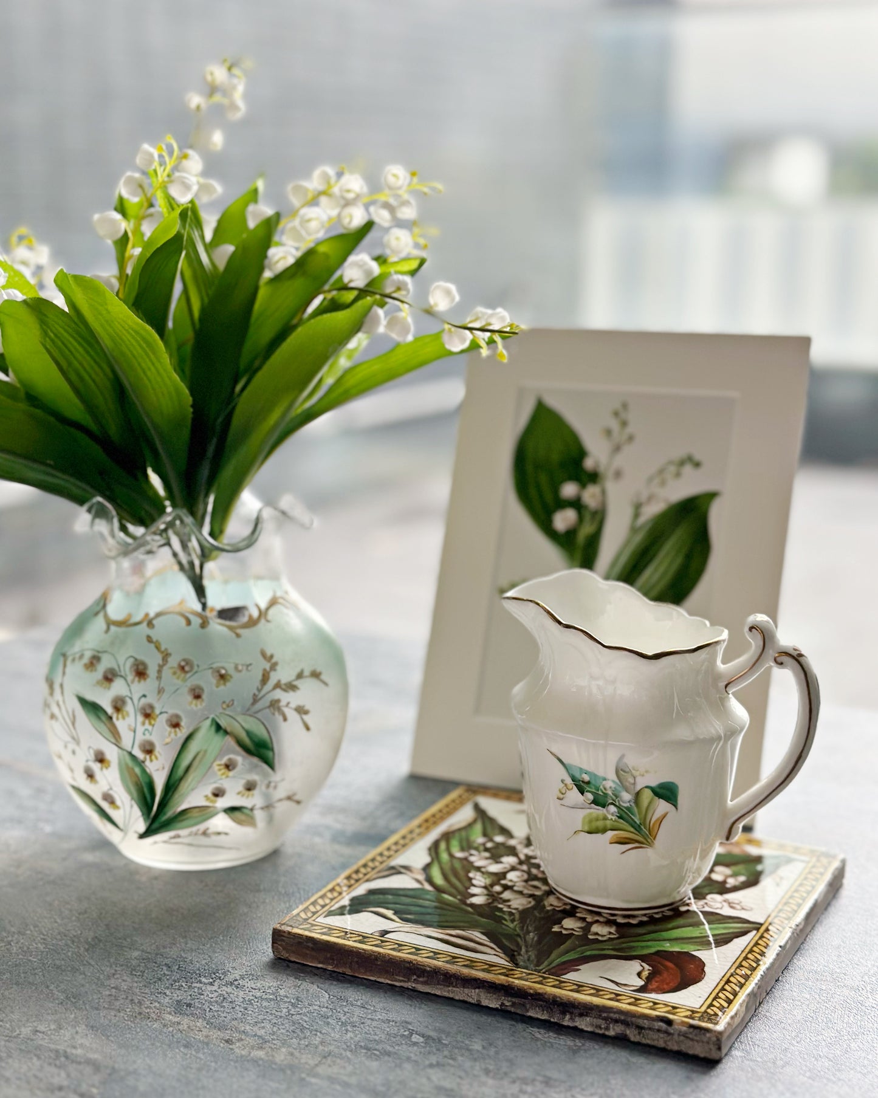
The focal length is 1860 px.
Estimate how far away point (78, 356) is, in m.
0.693
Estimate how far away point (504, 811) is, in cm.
80.0
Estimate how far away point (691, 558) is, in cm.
82.3
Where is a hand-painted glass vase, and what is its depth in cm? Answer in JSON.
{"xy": [197, 700], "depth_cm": 70.9}
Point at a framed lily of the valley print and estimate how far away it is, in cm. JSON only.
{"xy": [607, 507], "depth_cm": 84.5}
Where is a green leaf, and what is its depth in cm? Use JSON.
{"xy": [223, 352], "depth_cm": 71.3}
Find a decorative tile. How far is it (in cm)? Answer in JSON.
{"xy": [553, 944], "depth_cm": 67.0}
